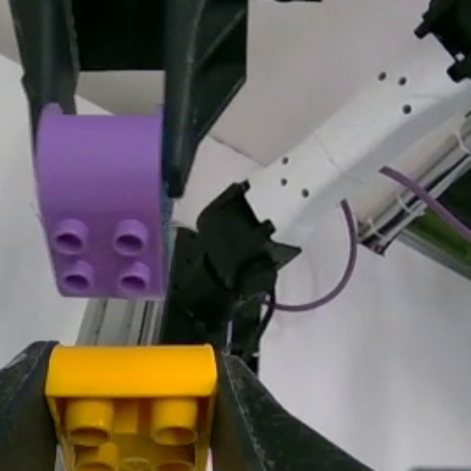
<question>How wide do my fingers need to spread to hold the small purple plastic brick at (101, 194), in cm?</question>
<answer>Best guess: 3cm.</answer>
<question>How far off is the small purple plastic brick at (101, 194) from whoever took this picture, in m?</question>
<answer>Looks like 0.18m.</answer>
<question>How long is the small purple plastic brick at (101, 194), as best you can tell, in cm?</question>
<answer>5cm or so.</answer>
